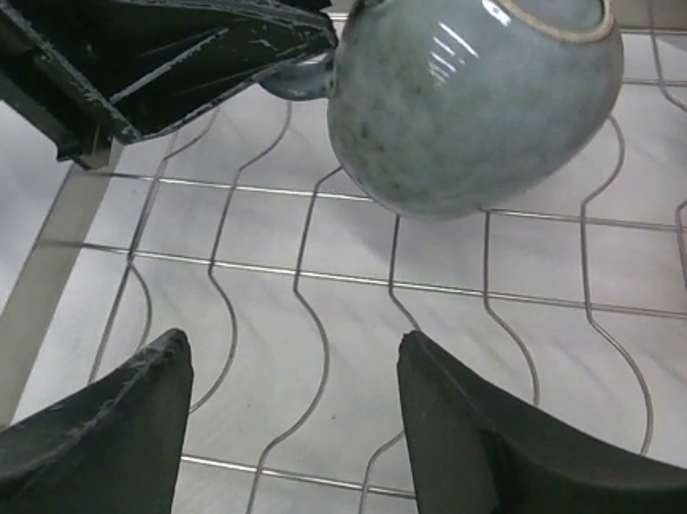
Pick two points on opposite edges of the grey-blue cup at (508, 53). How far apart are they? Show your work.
Physical size ~ 9.7 cm
Opposite edges: (328, 102), (615, 25)
Apparent size = sqrt((615 - 328)**2 + (102 - 25)**2) = 297 px
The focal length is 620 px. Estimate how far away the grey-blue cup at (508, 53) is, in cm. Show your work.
Distance from the camera = focal length * physical size / apparent size = 620 * 9.7 / 297 = 20.2 cm
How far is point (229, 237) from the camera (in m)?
0.330
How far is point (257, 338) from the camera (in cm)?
29.8
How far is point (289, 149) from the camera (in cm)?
35.6
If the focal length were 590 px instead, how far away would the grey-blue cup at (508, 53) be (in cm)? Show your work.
Distance from the camera = focal length * physical size / apparent size = 590 * 9.7 / 297 = 19.3 cm
